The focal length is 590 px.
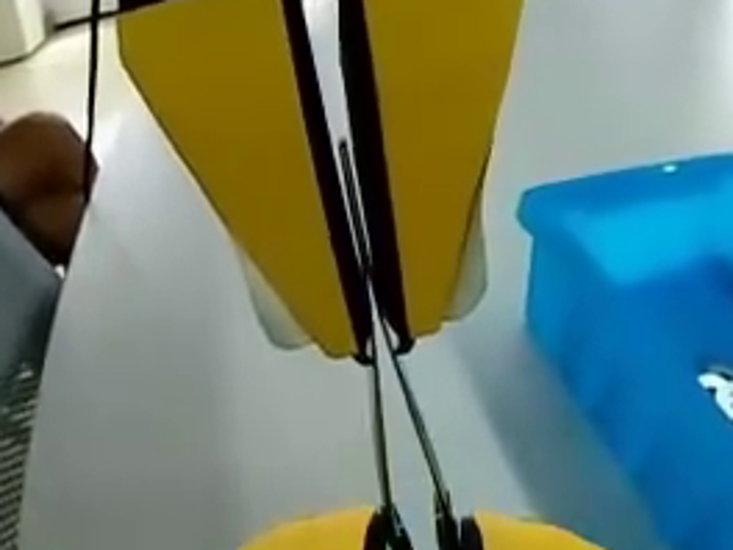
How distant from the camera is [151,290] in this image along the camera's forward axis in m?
0.246

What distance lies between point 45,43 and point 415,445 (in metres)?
4.393

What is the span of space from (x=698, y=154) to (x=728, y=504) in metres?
0.266

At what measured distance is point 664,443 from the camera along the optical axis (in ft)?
0.445

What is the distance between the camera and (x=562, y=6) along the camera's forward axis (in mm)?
595

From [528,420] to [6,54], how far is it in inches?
164.11

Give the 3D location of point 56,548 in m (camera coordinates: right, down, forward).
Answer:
(-0.098, 0.084, 0.150)

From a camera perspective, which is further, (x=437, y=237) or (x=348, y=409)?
(x=348, y=409)

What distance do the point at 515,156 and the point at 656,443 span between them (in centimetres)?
21.0

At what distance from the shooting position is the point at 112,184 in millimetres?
323

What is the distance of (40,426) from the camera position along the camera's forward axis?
18.8cm

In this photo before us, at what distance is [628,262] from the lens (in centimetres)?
21.1

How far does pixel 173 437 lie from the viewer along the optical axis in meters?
0.184

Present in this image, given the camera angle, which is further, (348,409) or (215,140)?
(348,409)

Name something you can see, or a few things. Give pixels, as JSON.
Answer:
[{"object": "thin metal tweezers", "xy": [431, 451]}]

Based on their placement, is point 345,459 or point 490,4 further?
point 345,459

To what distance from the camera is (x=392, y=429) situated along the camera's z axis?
0.599 feet

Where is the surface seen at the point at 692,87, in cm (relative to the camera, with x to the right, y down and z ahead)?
(25.7, -14.9, 39.8)
